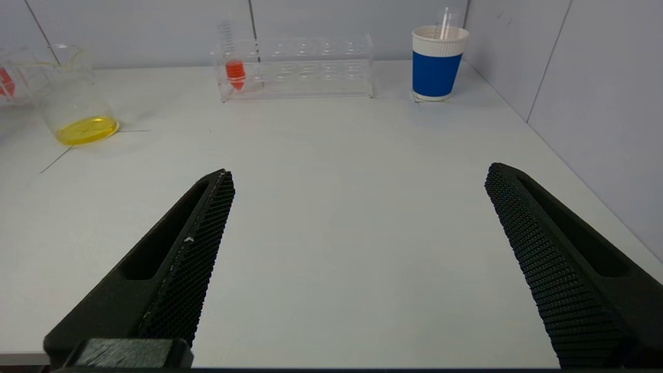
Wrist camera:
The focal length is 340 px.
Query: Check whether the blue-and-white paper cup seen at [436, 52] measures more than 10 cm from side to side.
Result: no
